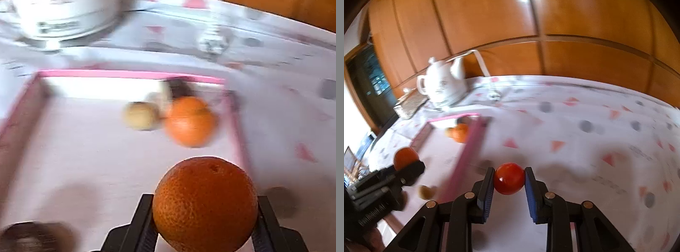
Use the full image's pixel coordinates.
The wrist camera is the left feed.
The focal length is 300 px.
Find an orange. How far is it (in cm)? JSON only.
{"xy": [204, 214], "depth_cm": 9.4}
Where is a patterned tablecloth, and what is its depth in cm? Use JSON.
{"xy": [327, 125], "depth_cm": 30.4}
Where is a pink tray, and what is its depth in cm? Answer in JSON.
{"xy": [60, 157], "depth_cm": 22.0}
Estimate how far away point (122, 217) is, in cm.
19.2
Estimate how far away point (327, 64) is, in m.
0.399
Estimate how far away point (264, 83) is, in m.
0.318
